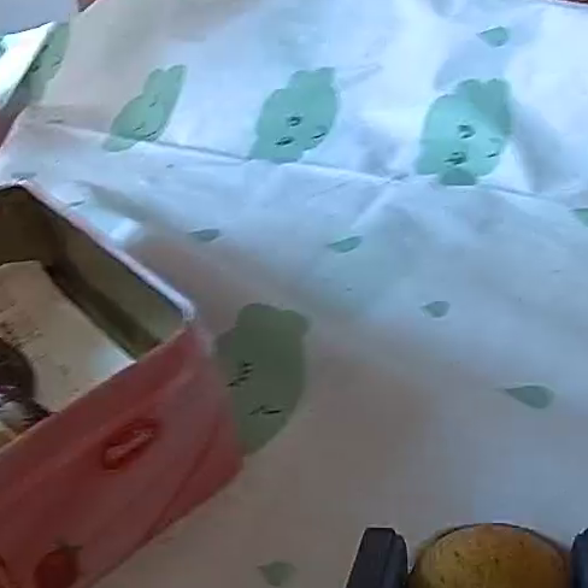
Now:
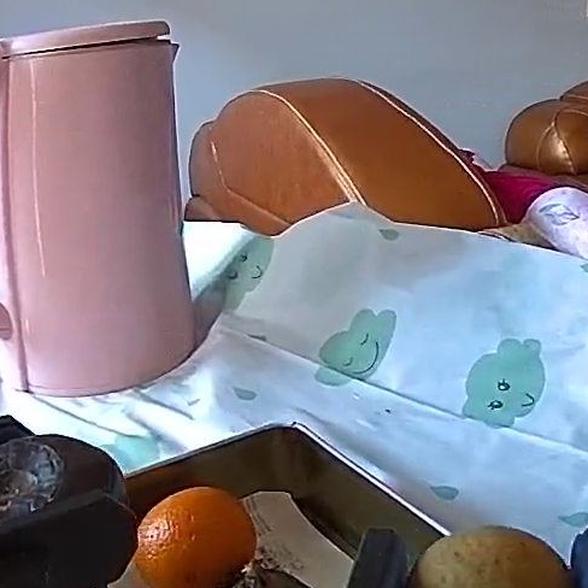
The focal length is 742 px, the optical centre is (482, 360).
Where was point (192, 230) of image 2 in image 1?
[12, 39]
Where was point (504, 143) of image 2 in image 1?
out of view
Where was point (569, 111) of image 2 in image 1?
out of view
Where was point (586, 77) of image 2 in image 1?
out of view
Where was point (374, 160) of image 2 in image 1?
out of view
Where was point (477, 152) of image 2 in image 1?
out of view
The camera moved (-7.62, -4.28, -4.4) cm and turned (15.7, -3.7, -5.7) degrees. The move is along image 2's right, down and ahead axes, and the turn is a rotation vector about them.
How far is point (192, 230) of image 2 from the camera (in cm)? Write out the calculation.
Match in image 1: (12, 39)
Lens distortion: too large to triangulate
Depth: about 59.3 cm
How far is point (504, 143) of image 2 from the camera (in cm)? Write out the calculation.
Match in image 1: out of view, so can't triangulate
Depth: about 280.8 cm
